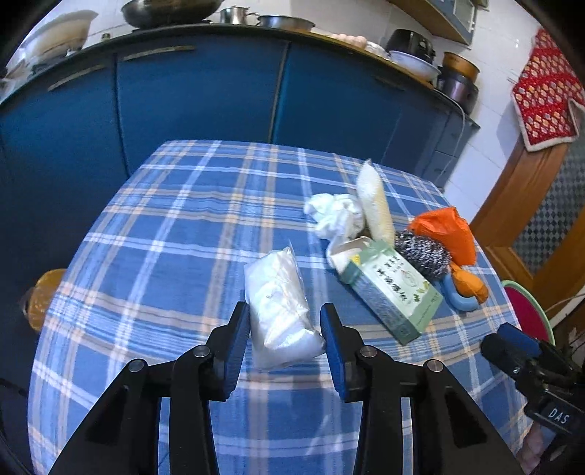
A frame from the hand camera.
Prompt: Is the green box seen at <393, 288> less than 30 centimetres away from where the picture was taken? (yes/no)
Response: yes

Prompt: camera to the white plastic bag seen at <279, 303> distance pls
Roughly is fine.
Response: 11 centimetres

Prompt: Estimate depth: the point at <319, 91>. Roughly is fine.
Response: 48 centimetres

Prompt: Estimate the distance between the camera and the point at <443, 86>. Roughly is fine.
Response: 72 centimetres

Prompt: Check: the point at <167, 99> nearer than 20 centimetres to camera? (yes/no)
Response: no

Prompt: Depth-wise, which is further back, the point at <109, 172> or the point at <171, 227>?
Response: the point at <109, 172>

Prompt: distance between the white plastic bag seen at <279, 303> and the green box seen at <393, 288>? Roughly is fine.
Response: 10 centimetres

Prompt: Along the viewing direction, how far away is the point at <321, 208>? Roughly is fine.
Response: 22 centimetres

